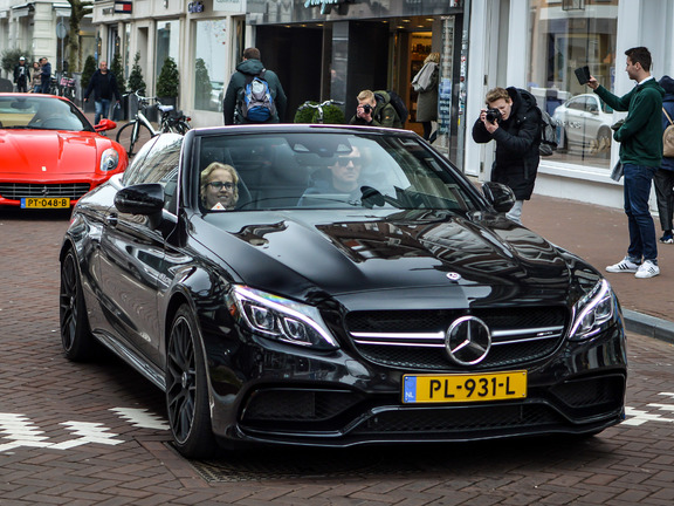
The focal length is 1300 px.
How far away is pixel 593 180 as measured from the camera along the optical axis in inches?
718

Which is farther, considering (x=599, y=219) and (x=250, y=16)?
(x=250, y=16)

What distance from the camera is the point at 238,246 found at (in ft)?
17.4

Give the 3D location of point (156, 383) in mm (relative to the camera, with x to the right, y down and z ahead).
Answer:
(-811, 585, 5829)

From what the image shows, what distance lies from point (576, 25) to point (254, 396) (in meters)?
15.6

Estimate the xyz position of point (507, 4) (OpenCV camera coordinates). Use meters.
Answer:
(2.81, -4.10, 21.41)

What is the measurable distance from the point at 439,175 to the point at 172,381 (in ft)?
6.00

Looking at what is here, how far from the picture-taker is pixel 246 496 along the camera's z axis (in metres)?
4.70

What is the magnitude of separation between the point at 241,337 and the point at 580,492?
54.7 inches

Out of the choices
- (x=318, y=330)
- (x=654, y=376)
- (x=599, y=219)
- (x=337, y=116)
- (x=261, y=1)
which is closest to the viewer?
(x=318, y=330)

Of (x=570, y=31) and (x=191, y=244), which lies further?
(x=570, y=31)

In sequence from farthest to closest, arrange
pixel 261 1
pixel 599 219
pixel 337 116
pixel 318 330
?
pixel 261 1 > pixel 337 116 > pixel 599 219 > pixel 318 330

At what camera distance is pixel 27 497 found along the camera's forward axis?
4698 mm

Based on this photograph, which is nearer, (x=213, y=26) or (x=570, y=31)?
(x=570, y=31)

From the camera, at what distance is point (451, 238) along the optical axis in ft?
18.1

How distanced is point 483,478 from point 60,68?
63.1 m

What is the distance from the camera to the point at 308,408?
4.84 meters

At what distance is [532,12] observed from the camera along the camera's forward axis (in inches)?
810

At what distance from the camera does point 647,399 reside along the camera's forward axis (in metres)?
6.77

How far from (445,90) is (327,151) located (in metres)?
18.2

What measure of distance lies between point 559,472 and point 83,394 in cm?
264

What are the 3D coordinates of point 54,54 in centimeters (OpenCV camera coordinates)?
(-1562, -1096, 7184)

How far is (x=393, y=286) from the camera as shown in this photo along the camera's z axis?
4.87 metres
